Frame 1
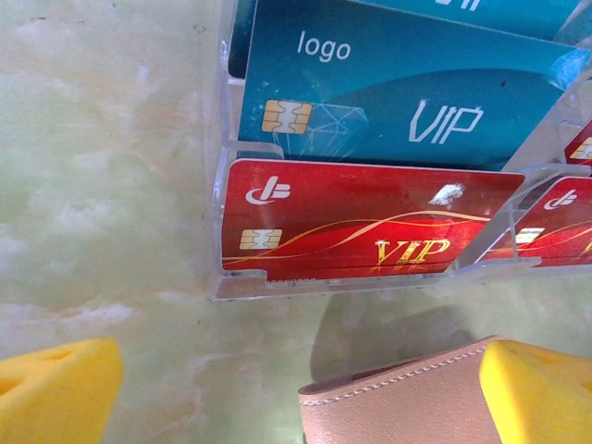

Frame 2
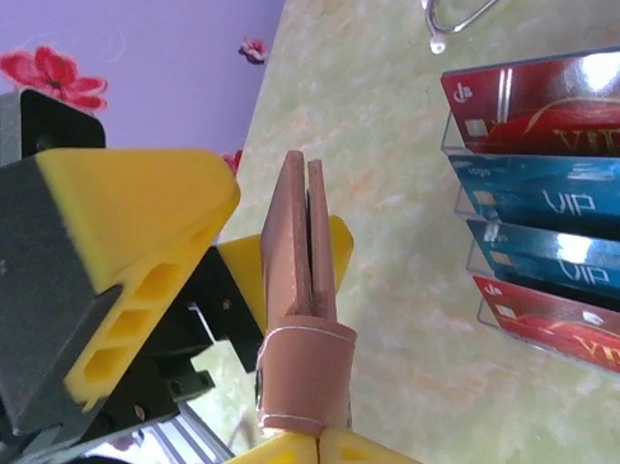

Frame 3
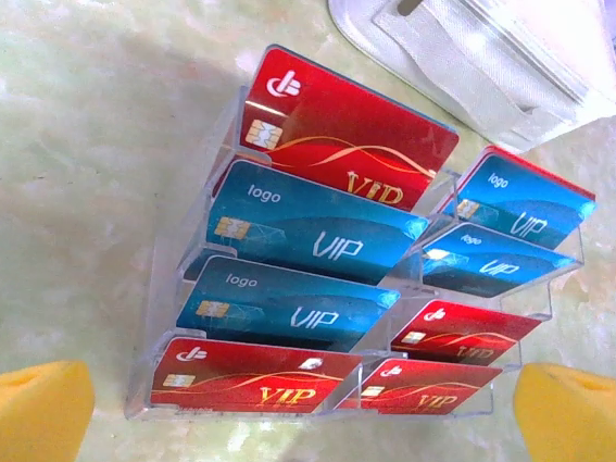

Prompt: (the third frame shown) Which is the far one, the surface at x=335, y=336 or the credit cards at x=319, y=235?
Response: the surface at x=335, y=336

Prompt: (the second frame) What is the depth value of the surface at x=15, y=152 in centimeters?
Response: 16.8 cm

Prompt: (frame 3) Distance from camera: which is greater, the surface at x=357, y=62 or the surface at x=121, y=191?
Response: the surface at x=357, y=62

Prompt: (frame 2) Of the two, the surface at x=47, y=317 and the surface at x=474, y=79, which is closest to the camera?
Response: the surface at x=47, y=317

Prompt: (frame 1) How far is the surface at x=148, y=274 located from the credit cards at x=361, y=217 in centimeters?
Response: 6.8 cm

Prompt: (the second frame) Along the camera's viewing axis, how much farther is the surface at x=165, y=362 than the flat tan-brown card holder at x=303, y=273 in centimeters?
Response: 8.0 cm

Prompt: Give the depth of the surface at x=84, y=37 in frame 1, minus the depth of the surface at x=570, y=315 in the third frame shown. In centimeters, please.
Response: -26.6 cm

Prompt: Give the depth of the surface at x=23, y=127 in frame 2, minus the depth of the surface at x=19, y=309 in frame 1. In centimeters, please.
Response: 6.9 cm

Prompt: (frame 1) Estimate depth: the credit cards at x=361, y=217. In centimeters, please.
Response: 10.2 cm

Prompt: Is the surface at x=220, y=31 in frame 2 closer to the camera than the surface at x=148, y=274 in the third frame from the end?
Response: no

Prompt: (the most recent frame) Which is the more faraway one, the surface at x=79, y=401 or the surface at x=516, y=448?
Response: the surface at x=516, y=448

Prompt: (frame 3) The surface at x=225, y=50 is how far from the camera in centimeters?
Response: 26.2 cm

